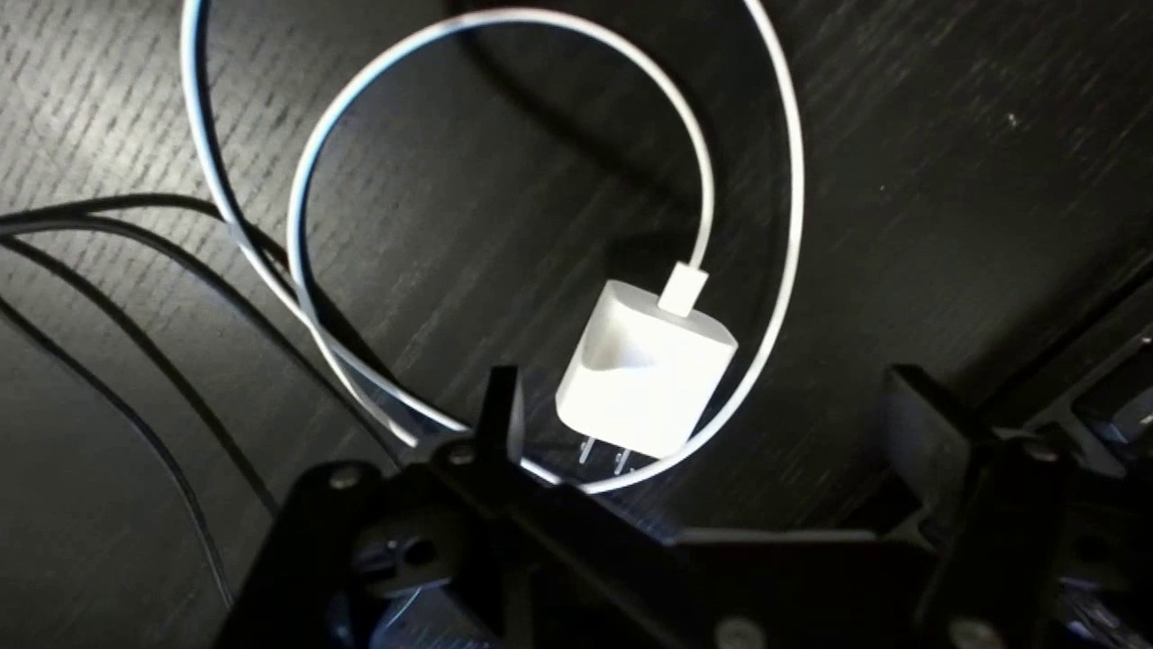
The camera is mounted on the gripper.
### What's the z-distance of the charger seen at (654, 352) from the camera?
0.189 m

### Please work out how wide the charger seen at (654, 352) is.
0.042 m

